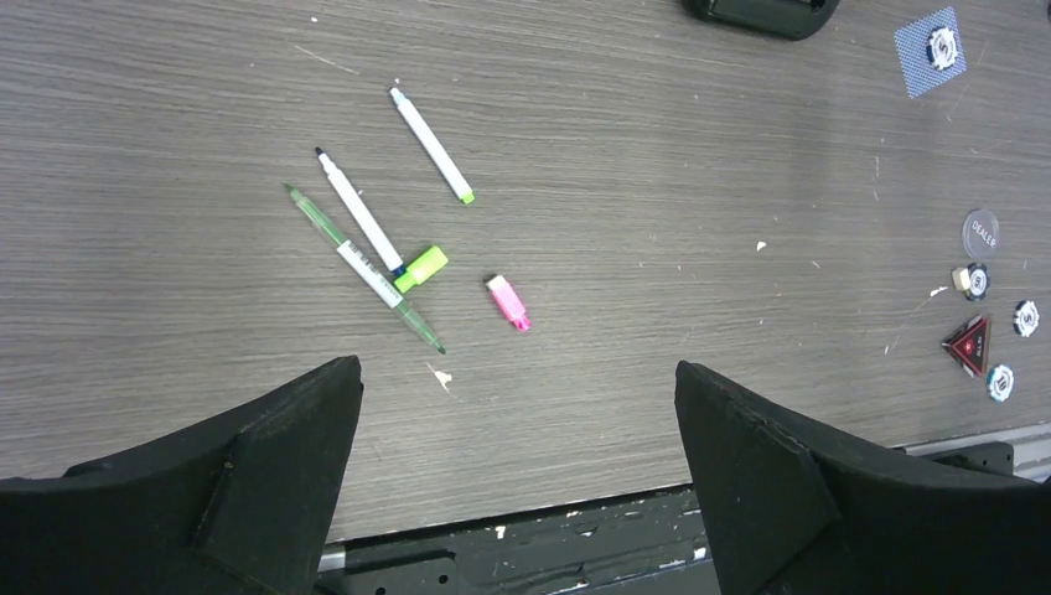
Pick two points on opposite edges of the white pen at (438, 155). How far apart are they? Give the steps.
True size ≈ 8.2 cm
Edge pixels: (392, 87), (470, 202)
Size in pixels = √((470 - 392)² + (202 - 87)²) = 139 px
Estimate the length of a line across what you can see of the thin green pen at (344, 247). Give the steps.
True size ≈ 13.8 cm
Edge pixels: (285, 184), (444, 353)
Size in pixels = √((444 - 285)² + (353 - 184)²) = 232 px
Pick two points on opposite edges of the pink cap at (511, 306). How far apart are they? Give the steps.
True size ≈ 4.2 cm
Edge pixels: (494, 277), (525, 330)
Size in pixels = √((525 - 494)² + (330 - 277)²) = 61 px
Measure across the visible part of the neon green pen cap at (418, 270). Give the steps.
True size ≈ 3.5 cm
Edge pixels: (397, 288), (442, 253)
Size in pixels = √((442 - 397)² + (288 - 253)²) = 57 px
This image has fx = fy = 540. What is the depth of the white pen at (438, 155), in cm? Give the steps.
Distance from the camera = focal length × true size / size in pixels = 540 × 8.2 / 139 = 31.9 cm
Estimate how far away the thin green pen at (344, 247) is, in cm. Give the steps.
Distance from the camera = focal length × true size / size in pixels = 540 × 13.8 / 232 = 32.1 cm
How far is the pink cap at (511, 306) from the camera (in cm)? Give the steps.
Distance from the camera = focal length × true size / size in pixels = 540 × 4.2 / 61 = 37.2 cm
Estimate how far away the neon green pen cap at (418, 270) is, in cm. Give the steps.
Distance from the camera = focal length × true size / size in pixels = 540 × 3.5 / 57 = 33.2 cm
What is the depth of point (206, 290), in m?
0.298
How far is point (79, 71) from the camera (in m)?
0.271
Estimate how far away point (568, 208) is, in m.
0.375
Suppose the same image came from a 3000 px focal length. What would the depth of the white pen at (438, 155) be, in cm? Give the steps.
Distance from the camera = focal length × true size / size in pixels = 3000 × 8.2 / 139 = 177.0 cm
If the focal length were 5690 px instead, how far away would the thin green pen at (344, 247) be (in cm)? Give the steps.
Distance from the camera = focal length × true size / size in pixels = 5690 × 13.8 / 232 = 338.5 cm
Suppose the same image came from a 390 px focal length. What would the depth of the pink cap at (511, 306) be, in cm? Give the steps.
Distance from the camera = focal length × true size / size in pixels = 390 × 4.2 / 61 = 26.9 cm
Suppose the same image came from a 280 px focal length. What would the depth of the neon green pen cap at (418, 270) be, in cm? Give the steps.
Distance from the camera = focal length × true size / size in pixels = 280 × 3.5 / 57 = 17.2 cm
